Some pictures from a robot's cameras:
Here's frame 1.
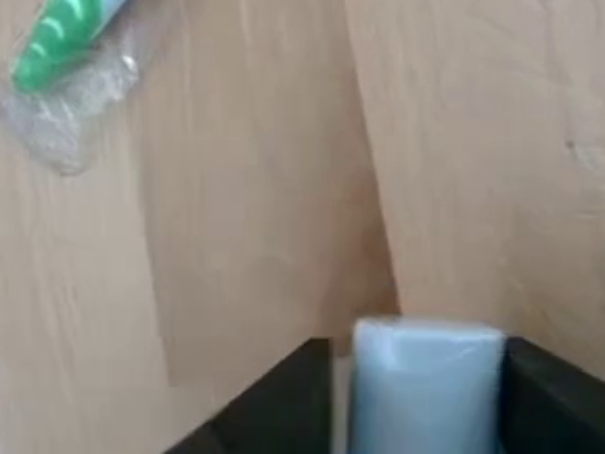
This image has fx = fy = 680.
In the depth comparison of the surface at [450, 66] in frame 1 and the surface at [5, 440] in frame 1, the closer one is the surface at [450, 66] in frame 1.
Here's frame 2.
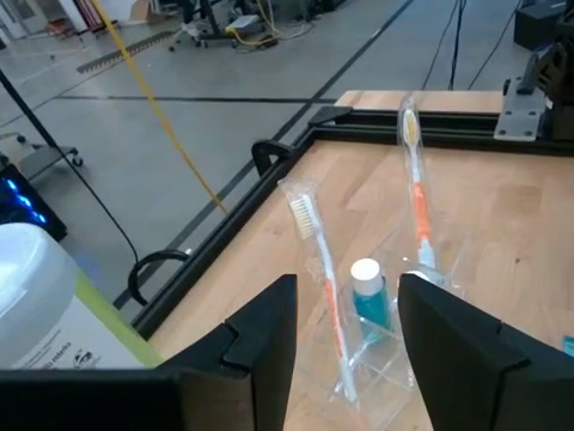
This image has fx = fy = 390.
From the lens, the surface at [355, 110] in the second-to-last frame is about 10.0 cm away.
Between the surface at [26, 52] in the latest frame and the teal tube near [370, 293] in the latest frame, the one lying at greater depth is the surface at [26, 52] in the latest frame.
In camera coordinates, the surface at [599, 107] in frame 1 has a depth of 8.8 cm.
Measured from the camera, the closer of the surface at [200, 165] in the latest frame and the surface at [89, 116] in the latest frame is the surface at [200, 165] in the latest frame.
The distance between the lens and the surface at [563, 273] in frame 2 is 34.9 cm.
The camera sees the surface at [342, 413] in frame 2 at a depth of 31.2 cm.
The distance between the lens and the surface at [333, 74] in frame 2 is 305.3 cm.
